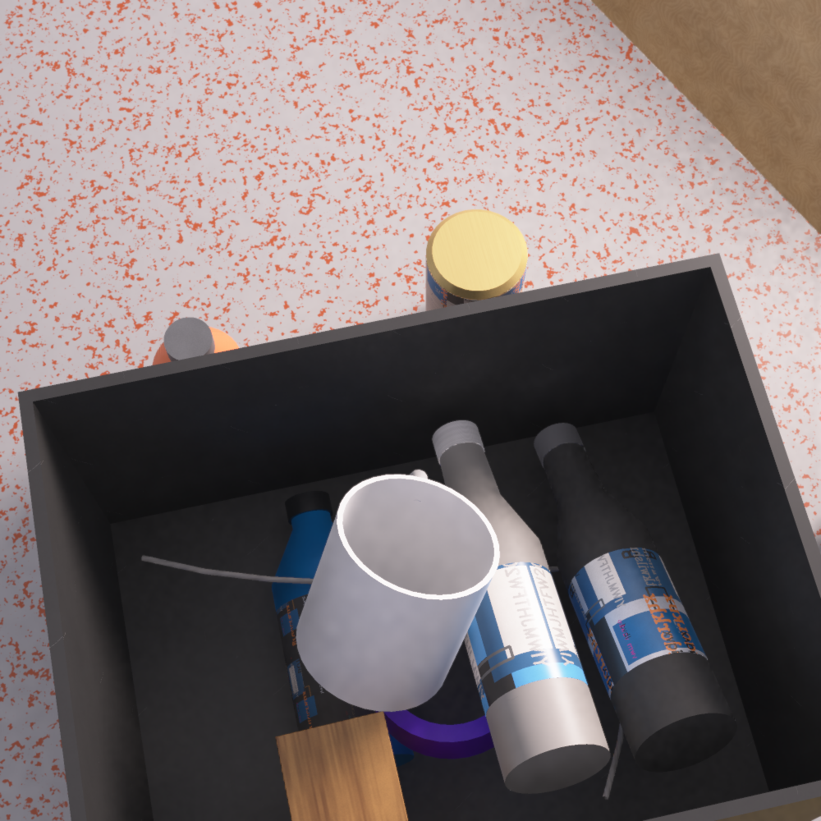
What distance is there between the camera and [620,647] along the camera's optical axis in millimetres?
831

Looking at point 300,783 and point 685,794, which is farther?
point 685,794

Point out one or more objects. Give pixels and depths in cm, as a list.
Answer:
- bottle (523, 642): 81.4 cm

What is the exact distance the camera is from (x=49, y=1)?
3.846 feet

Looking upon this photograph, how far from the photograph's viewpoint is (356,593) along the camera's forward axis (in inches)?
30.49

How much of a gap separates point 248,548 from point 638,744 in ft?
1.03

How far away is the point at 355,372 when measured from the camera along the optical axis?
858mm

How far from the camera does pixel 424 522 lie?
0.85m

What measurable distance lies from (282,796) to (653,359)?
36.6 cm

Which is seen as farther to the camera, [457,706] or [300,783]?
[457,706]

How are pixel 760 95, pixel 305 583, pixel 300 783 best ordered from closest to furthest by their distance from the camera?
pixel 300 783
pixel 305 583
pixel 760 95

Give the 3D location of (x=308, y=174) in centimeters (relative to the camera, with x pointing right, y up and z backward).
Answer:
(-7.7, 17.9, -111.0)

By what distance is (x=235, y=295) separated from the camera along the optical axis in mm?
1071

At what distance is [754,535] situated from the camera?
2.790ft

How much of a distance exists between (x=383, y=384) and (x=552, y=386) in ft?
0.41

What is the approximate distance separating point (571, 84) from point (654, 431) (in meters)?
0.29

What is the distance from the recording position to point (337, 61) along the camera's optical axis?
1149 mm

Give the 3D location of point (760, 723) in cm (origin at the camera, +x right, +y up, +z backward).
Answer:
(22.0, -19.6, -91.9)
